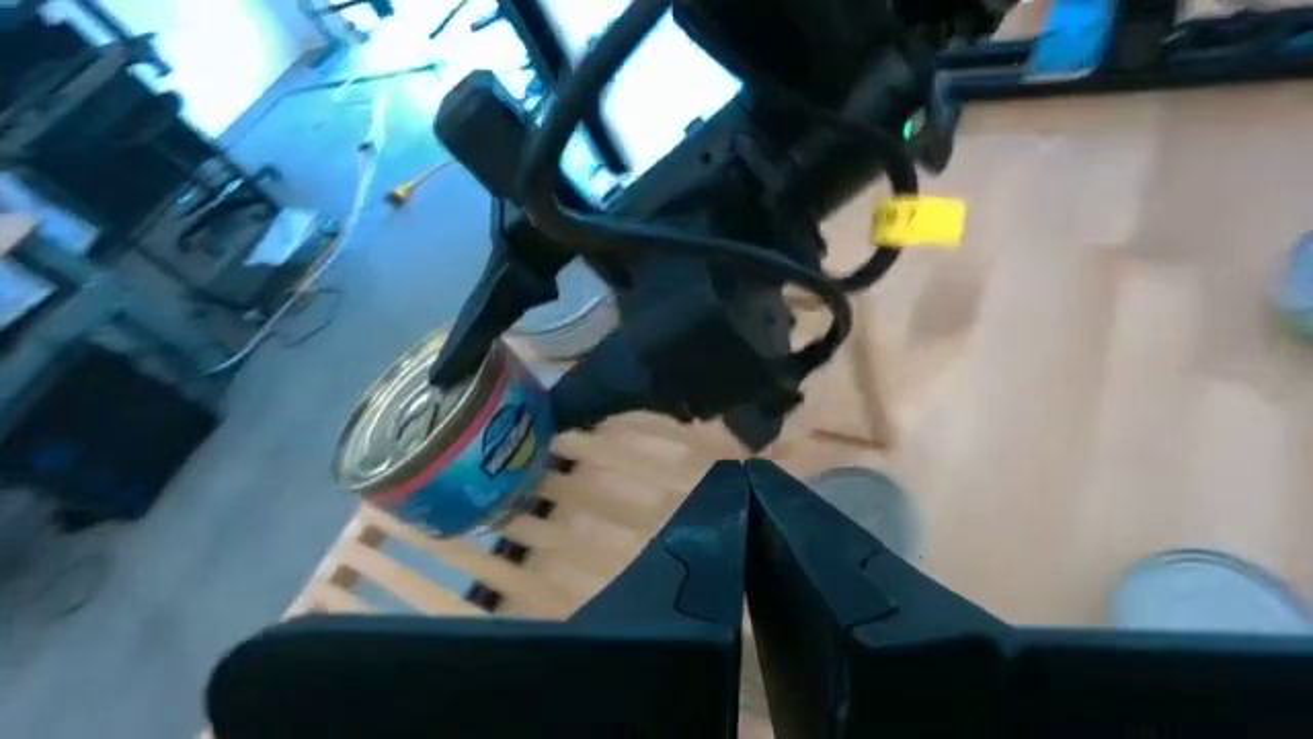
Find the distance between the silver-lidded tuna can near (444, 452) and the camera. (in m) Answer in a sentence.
The range from the camera to the silver-lidded tuna can near (444, 452) is 0.235 meters.
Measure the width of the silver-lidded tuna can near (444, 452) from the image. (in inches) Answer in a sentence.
A gripper closing on the silver-lidded tuna can near (444, 452) needs an opening of about 3.1 inches.
